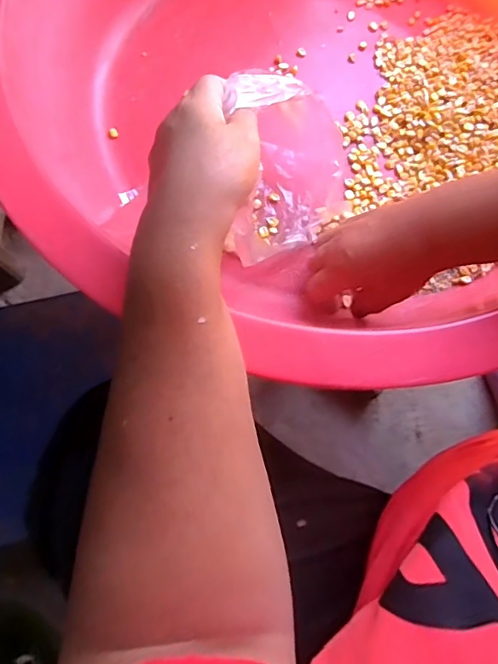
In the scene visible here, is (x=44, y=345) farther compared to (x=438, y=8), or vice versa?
(x=44, y=345)

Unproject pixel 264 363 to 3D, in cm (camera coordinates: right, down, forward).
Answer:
(1.1, 1.5, 32.8)

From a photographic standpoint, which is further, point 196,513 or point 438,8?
point 438,8

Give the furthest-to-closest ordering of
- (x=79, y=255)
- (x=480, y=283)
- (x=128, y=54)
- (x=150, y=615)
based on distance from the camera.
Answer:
(x=128, y=54), (x=480, y=283), (x=79, y=255), (x=150, y=615)

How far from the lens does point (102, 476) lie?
284 millimetres

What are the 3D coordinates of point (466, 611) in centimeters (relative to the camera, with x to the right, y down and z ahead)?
(9.2, 11.1, 24.4)

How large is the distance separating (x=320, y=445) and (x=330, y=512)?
39.5 centimetres

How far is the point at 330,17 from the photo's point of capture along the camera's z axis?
0.531 m

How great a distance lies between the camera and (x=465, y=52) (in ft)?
1.639

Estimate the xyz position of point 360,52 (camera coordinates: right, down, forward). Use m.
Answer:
(0.127, -0.318, 0.515)

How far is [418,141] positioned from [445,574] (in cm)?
39.3

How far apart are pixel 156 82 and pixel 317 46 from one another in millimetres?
188

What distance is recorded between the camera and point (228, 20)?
529mm

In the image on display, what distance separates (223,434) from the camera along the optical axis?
0.921 feet

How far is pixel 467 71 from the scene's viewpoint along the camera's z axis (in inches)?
19.43

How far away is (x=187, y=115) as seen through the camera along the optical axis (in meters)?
0.285

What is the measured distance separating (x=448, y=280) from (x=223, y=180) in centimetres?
28.2

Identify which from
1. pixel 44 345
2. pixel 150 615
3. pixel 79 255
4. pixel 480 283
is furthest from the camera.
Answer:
pixel 44 345

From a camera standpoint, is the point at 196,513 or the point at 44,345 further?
the point at 44,345

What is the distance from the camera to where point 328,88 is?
50.9 cm

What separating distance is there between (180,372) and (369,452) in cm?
58.6

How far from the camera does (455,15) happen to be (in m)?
0.521

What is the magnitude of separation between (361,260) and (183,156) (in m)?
0.178
